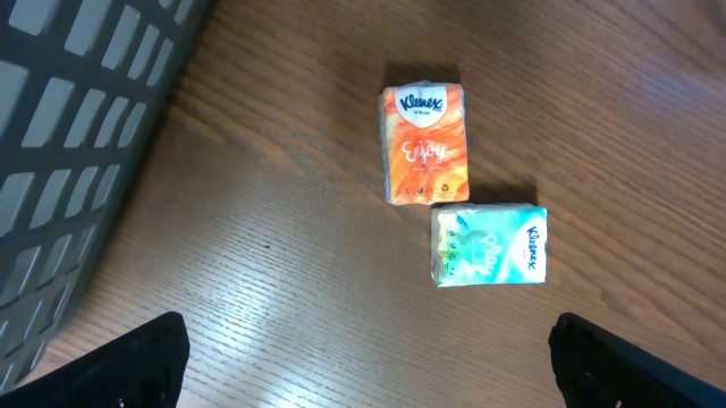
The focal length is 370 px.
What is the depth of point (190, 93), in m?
0.243
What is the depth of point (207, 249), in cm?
25.4
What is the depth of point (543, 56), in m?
0.260
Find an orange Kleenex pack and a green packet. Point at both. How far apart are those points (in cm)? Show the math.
Orange Kleenex pack: at (422, 105), depth ~ 22.9 cm
Green packet: at (488, 237), depth ~ 23.6 cm
Difference in the image plane ~ 9.3 cm
Depth difference = 23.6 - 22.9 = 0.7 cm
Total distance = sqrt(difference in the image plane**2 + depth difference**2) = sqrt(9.3**2 + 0.7**2) = 9.3 cm
